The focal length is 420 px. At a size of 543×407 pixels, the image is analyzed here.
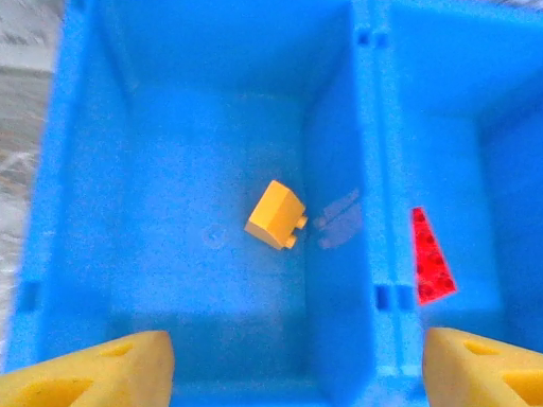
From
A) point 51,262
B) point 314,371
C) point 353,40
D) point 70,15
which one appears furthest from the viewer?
point 314,371

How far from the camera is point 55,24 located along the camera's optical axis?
0.989 feet

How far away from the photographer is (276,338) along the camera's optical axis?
27.5 centimetres

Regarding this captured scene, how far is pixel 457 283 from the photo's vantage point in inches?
11.99

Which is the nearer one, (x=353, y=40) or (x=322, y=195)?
(x=353, y=40)

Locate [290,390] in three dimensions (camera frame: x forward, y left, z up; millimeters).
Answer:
(243, -11, -109)

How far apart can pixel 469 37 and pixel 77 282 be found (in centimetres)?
26.2

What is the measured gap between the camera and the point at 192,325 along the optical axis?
269 mm

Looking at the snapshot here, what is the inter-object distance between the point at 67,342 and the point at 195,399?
8.0 centimetres

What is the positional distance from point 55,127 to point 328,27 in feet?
0.516

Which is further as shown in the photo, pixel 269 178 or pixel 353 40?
pixel 269 178

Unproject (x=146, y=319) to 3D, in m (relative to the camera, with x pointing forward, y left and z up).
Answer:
(0.266, 0.078, -0.073)

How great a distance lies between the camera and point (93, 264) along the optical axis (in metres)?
0.223

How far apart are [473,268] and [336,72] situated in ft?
0.606

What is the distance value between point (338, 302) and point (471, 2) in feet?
0.627

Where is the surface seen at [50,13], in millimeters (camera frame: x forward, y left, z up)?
(290, 153, 132)

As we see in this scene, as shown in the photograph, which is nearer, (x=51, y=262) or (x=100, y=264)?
(x=51, y=262)

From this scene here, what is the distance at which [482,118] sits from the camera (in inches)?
13.26

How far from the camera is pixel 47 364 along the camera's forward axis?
76 millimetres

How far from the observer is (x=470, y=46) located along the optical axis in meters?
0.258

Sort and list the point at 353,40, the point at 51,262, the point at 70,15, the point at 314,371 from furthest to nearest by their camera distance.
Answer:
1. the point at 314,371
2. the point at 353,40
3. the point at 70,15
4. the point at 51,262

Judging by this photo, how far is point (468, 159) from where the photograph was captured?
33.6 centimetres

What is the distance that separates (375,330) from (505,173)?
0.206 metres
